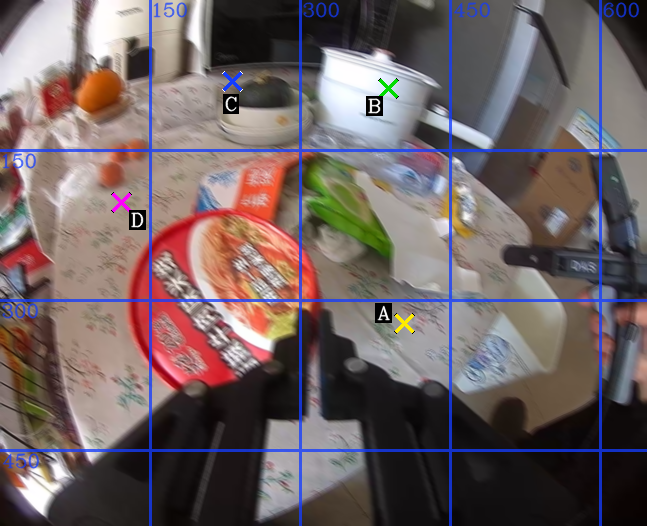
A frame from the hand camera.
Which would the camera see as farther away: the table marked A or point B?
Point B
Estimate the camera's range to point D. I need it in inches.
Approximately 10.8 inches
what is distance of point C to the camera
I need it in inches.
Approximately 16.9 inches
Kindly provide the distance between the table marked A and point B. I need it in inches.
Approximately 14.4 inches
